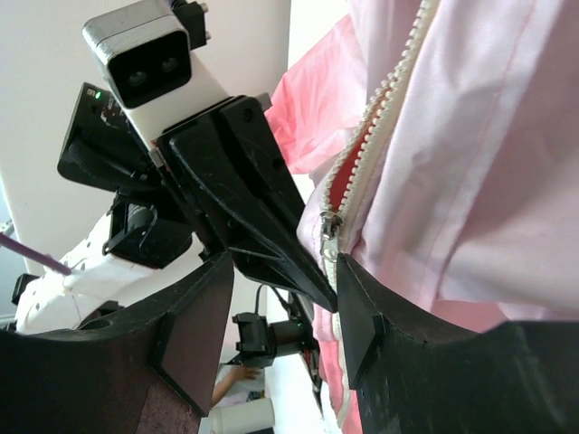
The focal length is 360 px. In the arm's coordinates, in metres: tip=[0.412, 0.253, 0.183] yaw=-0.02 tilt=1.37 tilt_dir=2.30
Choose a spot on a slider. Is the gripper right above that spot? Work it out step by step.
Slider: at (327, 227)
Spot straight below the gripper: (368, 255)
Gap right in the image ≈ -0.001 m
Gap up in the image ≈ 0.013 m
Image right, in the arm's axes = (cos(yaw), sin(yaw)) = (cos(-0.02), sin(-0.02)) = (1.000, -0.020)
Image up, in the arm's axes = (-sin(yaw), cos(yaw)) = (0.020, 1.000)
Move = gap right × image right + gap up × image up = -0.001 × (1.000, -0.020) + 0.013 × (0.020, 1.000) = (-0.001, 0.013) m
Goal = tip + move = (0.412, 0.253) + (-0.001, 0.013) = (0.411, 0.266) m
Length of the move = √((-0.001)² + 0.013²) = 0.013 m
Lined up (within 0.02 m)? 0.013 < 0.02, so yes
